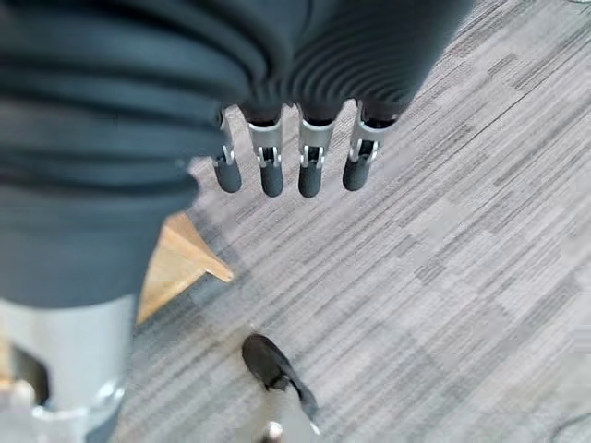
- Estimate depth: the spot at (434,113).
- 28.9 in
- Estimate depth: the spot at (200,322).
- 24.8 in
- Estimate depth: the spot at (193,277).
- 21.8 in
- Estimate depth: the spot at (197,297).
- 25.4 in
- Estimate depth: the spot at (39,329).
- 2.4 in
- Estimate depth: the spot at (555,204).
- 25.2 in
